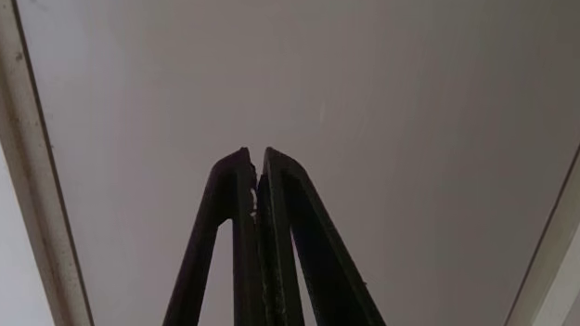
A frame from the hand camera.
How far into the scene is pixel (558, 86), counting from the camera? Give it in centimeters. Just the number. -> 57.5
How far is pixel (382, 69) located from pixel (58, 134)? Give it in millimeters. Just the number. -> 310
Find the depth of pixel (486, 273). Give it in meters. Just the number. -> 0.714
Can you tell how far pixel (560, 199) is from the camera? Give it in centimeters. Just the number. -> 65.7
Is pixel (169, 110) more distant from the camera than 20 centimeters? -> Yes
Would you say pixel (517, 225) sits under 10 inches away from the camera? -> No
